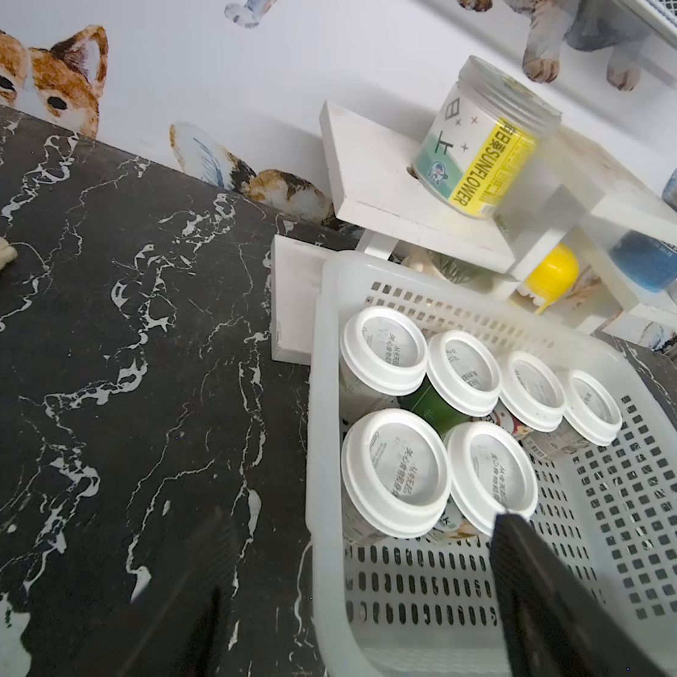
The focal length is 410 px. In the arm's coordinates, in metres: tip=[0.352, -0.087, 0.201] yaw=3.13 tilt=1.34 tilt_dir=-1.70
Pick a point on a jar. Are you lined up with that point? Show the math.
Jar: at (484, 147)
Where the gripper would land if it went straight down: (204, 676)
Gap right in the image ≈ 0.085 m
Gap up in the image ≈ 0.256 m
Image right, in the arm's axes = (cos(yaw), sin(yaw)) = (cos(3.13), sin(3.13)) = (-1.000, 0.012)
Image up, in the arm's axes = (-sin(yaw), cos(yaw)) = (-0.012, -1.000)
Move = gap right × image right + gap up × image up = 0.085 × (-1.000, 0.012) + 0.256 × (-0.012, -1.000) = (-0.088, -0.255) m
Goal = tip + move = (0.352, -0.087) + (-0.088, -0.255) = (0.264, -0.342) m
Distance to move = √((-0.088)² + (-0.255)²) = 0.270 m
Lined up (within 0.02 m)? 0.270 ≥ 0.02, so no
